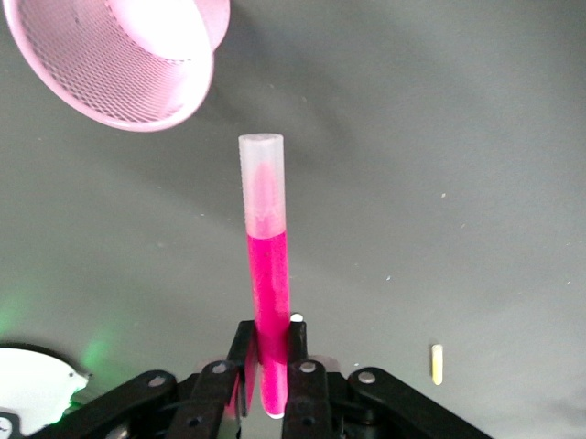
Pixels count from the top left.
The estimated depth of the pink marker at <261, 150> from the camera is 4.8 in.
